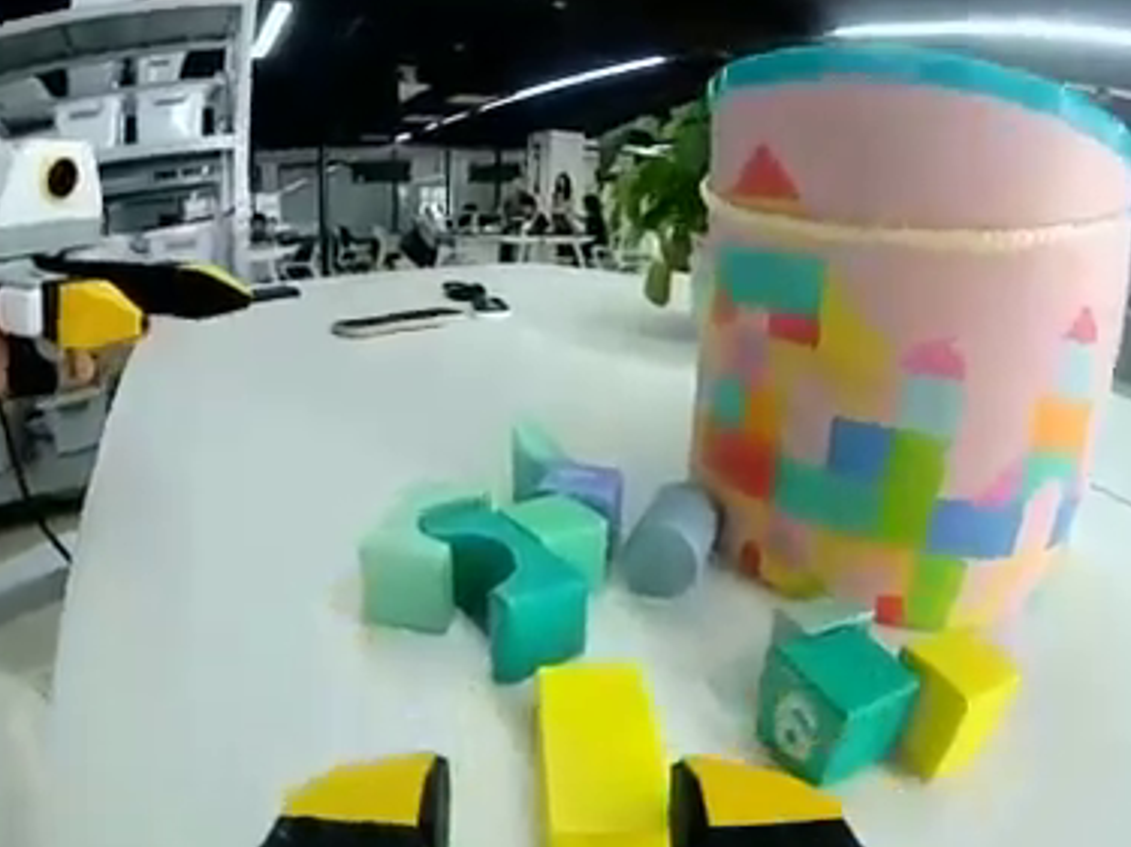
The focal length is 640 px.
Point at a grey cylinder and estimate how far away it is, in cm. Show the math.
Position in the image: (668, 541)
Opposite edges: (636, 520), (706, 567)
Size in the image = √((706 - 636)² + (567 - 520)²) = 84 px
Real size ≈ 3.0 cm
Distance = focal length · real size / size in the image = 640 · 3.0 / 84 = 22.9 cm
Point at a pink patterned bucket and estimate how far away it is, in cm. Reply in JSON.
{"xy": [912, 345], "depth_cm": 17.0}
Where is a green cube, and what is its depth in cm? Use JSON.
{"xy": [830, 694], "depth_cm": 13.6}
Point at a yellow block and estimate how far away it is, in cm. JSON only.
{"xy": [598, 764], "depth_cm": 13.4}
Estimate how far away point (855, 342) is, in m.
0.182
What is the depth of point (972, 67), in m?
0.128
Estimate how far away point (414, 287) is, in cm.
124.3
